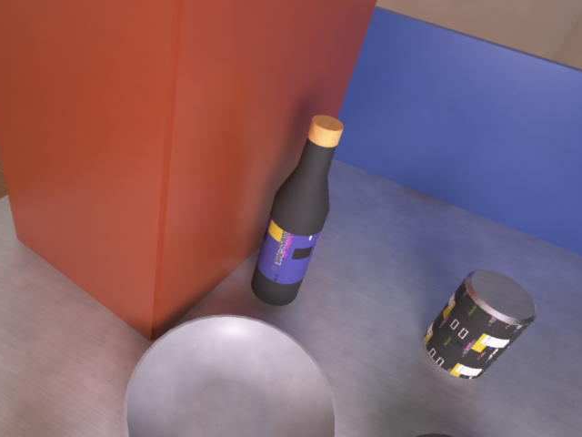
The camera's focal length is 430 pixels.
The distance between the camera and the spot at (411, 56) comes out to 0.699m.
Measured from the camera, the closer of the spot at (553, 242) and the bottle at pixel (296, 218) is the bottle at pixel (296, 218).
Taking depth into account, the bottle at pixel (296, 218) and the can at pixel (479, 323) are 0.216m apart.
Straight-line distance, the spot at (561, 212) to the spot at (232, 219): 0.586m.
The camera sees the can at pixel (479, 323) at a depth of 0.458m.
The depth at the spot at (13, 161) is 0.419m.
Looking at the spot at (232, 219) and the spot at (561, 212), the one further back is the spot at (561, 212).
